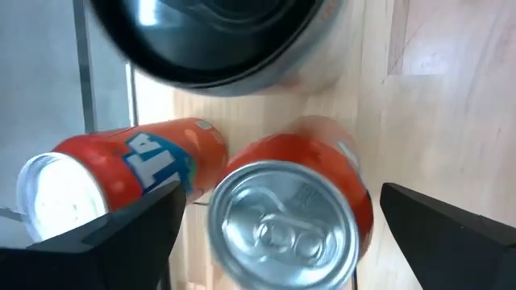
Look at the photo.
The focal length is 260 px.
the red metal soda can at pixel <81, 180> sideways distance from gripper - 9 cm to the left.
